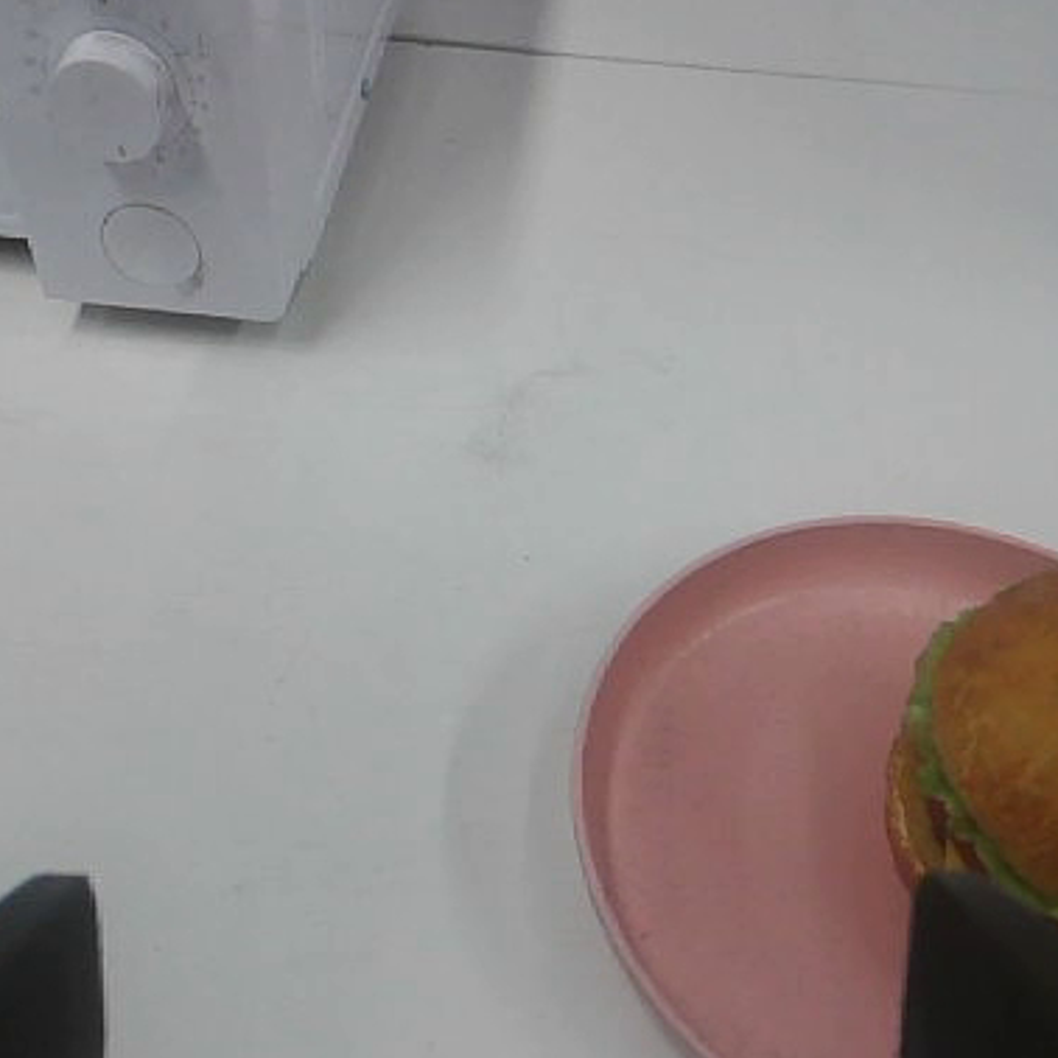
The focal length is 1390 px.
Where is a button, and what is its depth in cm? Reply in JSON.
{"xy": [149, 242], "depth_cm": 50.0}
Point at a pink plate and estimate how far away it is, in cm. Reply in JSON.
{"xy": [745, 703], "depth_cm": 42.1}
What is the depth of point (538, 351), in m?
0.541
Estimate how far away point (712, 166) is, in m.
0.626
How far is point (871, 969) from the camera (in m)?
0.369
